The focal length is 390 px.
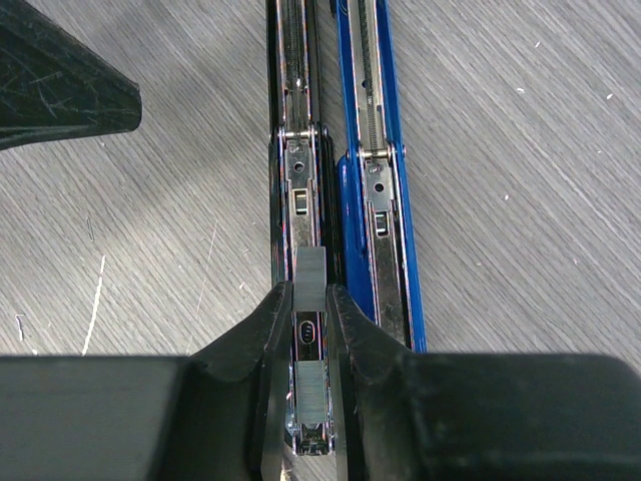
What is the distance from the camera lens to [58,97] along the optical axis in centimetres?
9.6

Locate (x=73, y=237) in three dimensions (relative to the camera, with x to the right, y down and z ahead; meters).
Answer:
(-0.125, -0.004, 0.203)

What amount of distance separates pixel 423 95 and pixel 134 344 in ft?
0.628

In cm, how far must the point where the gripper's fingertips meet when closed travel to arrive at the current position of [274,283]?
3.5

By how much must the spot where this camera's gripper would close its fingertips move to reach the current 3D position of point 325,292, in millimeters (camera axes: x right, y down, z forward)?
(6, 0, 2)

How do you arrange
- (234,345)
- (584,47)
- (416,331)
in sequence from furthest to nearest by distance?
(584,47) > (416,331) > (234,345)

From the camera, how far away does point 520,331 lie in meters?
0.187

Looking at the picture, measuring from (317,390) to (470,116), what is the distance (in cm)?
14.8

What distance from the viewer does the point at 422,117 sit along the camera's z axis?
19.5 cm

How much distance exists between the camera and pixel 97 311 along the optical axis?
200 millimetres

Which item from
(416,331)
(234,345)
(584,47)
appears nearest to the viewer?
(234,345)

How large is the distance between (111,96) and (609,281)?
218 millimetres

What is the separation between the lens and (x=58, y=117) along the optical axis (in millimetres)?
99

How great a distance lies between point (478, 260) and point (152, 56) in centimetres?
19.7

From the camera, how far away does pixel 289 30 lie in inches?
7.11

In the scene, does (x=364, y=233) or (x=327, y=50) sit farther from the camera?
(x=327, y=50)

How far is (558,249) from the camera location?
188 millimetres

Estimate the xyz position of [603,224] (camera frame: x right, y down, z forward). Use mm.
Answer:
(139, -10, 187)

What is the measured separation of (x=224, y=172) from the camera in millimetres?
200

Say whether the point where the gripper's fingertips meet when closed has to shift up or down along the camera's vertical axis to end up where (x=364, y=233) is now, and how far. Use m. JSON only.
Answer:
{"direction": "up", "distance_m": 0.023}

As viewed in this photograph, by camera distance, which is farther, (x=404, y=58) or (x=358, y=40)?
(x=404, y=58)

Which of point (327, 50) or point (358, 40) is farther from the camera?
point (327, 50)

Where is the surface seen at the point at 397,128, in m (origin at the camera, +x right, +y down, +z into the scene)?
(0.035, -0.050, 0.169)

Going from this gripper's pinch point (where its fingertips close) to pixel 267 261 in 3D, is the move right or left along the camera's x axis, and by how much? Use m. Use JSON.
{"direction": "left", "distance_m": 0.021}

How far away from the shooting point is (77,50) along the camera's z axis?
0.299 ft

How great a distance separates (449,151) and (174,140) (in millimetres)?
139

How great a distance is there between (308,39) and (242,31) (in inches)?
1.77
